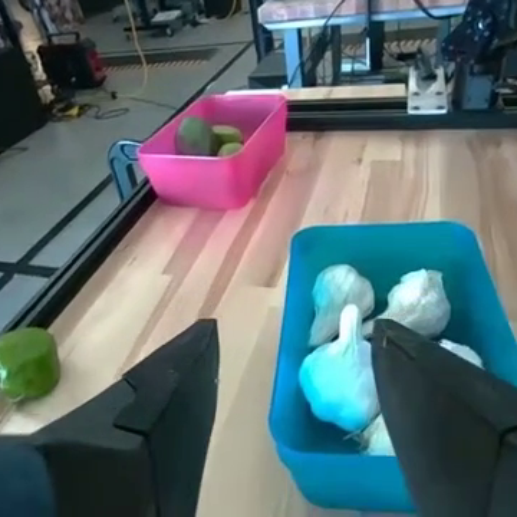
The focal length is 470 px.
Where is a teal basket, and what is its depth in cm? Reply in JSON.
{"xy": [346, 480], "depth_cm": 21.9}
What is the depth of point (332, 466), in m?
0.21
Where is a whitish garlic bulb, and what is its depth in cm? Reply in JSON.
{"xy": [343, 287], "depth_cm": 33.0}
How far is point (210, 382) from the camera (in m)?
0.09
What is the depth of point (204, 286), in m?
0.42
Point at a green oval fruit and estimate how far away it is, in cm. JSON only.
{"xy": [28, 365], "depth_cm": 32.4}
